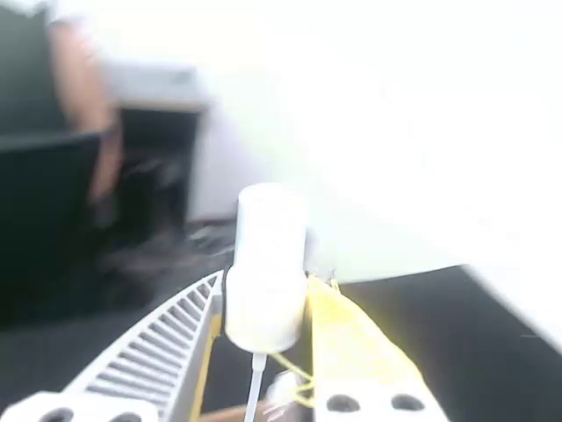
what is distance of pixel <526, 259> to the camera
approximately 69.7 centimeters
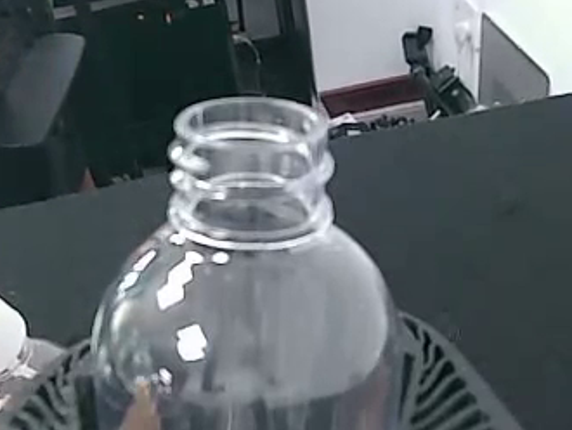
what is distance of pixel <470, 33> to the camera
approximately 132.6 centimeters
